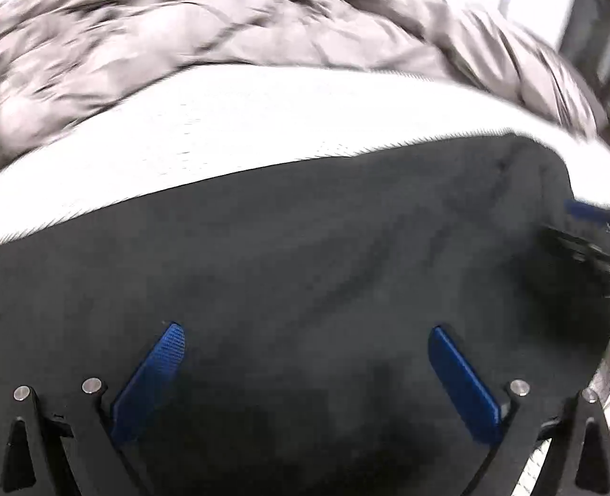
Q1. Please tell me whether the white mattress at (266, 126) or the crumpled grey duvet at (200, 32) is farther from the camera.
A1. The crumpled grey duvet

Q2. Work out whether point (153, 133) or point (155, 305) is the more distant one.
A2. Point (153, 133)

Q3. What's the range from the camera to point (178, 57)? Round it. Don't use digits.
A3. Fifteen inches

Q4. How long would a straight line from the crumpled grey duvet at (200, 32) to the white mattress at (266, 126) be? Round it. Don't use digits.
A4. Eleven inches

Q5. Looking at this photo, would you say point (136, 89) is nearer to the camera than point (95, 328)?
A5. No

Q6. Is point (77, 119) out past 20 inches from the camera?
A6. No

